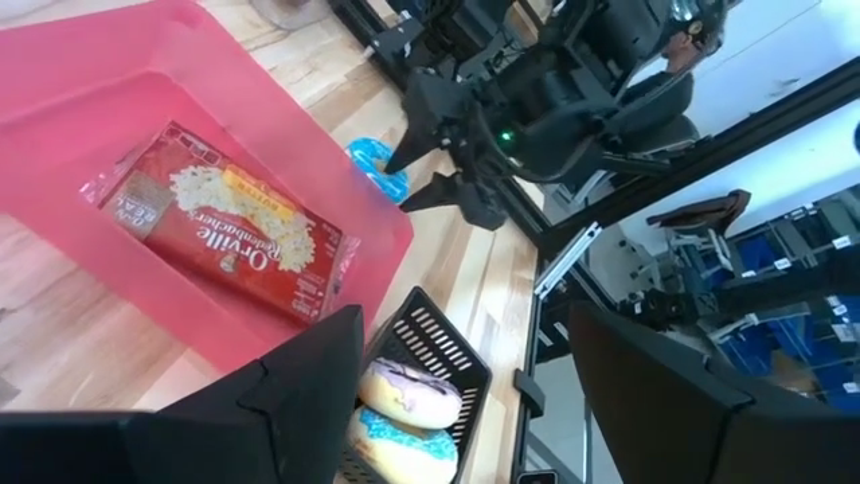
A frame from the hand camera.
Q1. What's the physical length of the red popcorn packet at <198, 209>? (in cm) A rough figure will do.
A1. I make the red popcorn packet at <198, 209> about 17cm.

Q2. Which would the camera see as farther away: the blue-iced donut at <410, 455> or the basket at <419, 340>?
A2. I'd go with the basket.

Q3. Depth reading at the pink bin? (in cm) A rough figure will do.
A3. Roughly 31cm.

